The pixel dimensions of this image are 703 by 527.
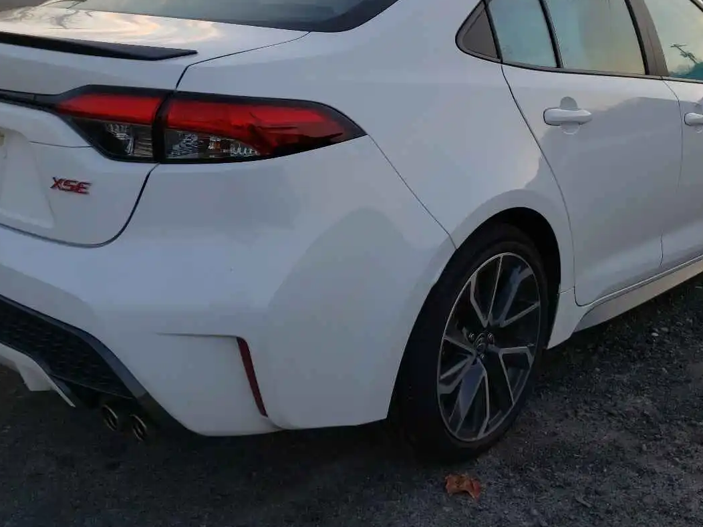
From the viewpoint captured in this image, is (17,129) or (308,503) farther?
(308,503)

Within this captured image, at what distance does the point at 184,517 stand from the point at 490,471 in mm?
974

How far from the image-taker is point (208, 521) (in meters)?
2.57

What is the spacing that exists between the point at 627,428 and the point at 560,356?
613mm

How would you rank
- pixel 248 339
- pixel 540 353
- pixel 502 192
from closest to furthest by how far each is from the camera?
pixel 248 339 < pixel 502 192 < pixel 540 353

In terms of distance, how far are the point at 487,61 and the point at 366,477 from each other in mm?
1347

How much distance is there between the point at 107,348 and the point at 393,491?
107cm

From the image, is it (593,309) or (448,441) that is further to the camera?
(593,309)

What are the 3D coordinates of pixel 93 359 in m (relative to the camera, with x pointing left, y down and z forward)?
(0.62, 0.23, 2.15)

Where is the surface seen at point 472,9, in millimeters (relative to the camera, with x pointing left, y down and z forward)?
(-371, -783, 2678)

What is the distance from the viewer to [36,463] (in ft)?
9.24

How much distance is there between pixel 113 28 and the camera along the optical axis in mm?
2423

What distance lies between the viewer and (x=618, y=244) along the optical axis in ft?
10.7

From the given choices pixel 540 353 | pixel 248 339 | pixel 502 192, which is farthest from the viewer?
pixel 540 353

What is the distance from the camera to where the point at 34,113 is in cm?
218

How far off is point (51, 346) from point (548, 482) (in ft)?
5.14

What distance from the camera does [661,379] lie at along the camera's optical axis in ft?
11.7

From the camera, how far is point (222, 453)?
2.91 metres

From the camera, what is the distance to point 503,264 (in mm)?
2758

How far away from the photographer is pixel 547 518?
263 centimetres

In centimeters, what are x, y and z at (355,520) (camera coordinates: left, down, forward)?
(-1, 74, 260)

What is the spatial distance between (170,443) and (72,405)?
0.65 metres

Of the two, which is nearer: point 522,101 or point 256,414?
point 256,414
